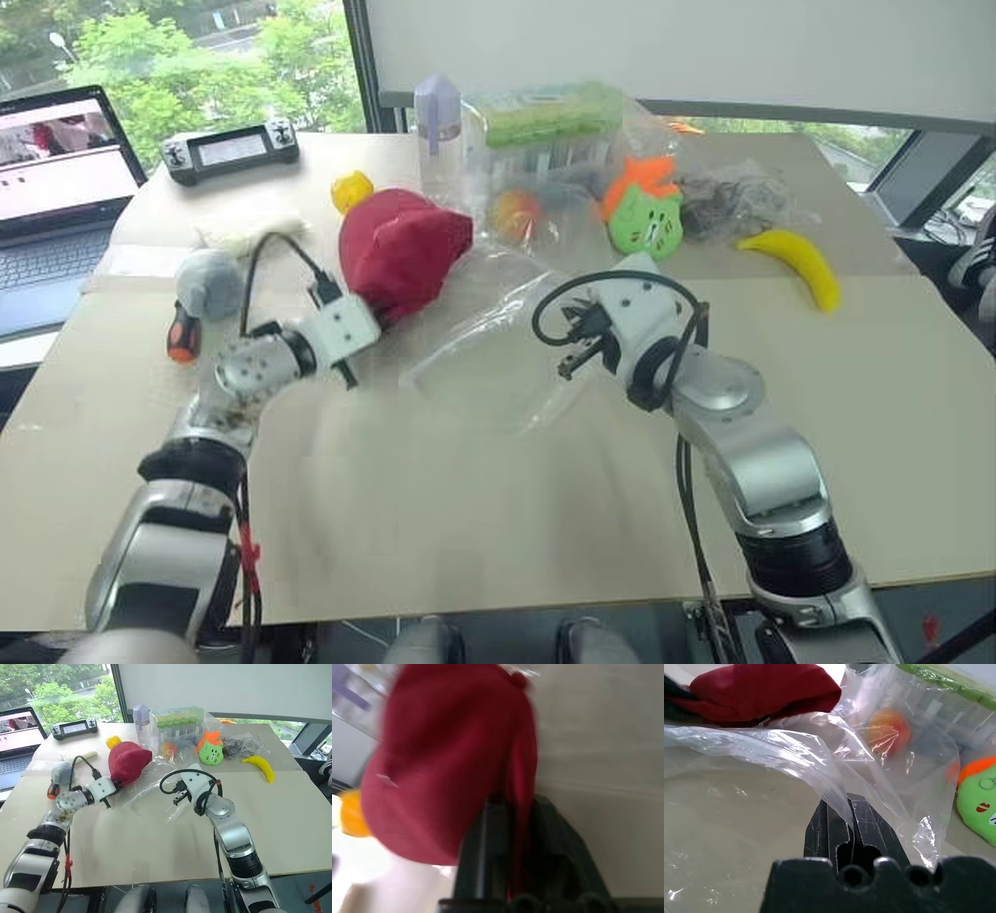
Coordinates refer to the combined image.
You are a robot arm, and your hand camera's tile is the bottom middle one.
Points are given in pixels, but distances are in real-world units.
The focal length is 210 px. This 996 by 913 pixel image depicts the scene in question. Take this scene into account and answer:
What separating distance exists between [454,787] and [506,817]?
0.025 metres

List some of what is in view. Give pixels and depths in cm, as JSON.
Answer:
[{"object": "cap", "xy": [446, 757], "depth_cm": 8.1}]

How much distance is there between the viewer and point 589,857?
6.1 centimetres

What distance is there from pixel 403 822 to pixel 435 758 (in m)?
0.034

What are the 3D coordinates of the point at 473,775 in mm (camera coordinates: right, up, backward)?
(-10, 5, -79)

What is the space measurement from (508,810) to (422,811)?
0.034 m

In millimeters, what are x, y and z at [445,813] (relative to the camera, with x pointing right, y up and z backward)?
(-20, -9, -78)

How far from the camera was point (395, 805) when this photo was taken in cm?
9.3

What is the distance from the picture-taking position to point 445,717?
84 mm

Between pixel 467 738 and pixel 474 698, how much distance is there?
2.0cm

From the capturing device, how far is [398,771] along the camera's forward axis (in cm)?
8.8

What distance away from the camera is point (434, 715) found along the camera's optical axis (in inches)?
3.29

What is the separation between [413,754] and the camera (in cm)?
8.6

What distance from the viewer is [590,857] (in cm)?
6.1

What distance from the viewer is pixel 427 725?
8.4 cm
